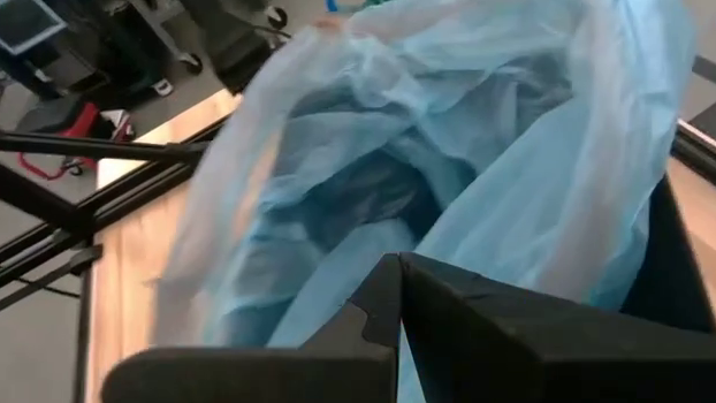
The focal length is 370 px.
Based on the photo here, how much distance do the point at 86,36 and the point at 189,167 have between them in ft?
6.908

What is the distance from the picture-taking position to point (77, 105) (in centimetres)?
193.2

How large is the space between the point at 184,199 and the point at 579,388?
2.068ft

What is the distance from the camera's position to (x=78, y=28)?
6.664 ft

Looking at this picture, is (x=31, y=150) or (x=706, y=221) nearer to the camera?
(x=706, y=221)

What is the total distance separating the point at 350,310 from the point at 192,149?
591 millimetres

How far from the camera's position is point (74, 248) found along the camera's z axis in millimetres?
607

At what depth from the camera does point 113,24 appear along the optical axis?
2.065m

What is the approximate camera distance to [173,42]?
2300 millimetres

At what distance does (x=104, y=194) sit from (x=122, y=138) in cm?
169.7

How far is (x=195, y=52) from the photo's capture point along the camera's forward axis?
2.331m

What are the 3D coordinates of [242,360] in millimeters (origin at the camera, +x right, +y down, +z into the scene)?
(-11, 16, 36)

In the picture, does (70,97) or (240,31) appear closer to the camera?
(240,31)

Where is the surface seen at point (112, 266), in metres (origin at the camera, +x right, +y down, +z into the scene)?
(-0.372, 0.098, 0.562)

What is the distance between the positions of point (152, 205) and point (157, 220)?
0.124ft

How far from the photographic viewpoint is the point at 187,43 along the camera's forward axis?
2359 mm

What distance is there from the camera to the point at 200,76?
223.3cm

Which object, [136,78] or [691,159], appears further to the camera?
[136,78]

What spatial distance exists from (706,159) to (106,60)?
271.7 centimetres

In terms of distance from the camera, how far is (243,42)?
0.487 m

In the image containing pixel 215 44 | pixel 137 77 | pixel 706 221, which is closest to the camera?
pixel 706 221

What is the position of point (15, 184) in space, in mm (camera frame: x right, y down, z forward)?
(-475, -23, 516)

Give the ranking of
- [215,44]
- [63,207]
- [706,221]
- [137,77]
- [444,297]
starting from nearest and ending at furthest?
[444,297], [706,221], [215,44], [63,207], [137,77]
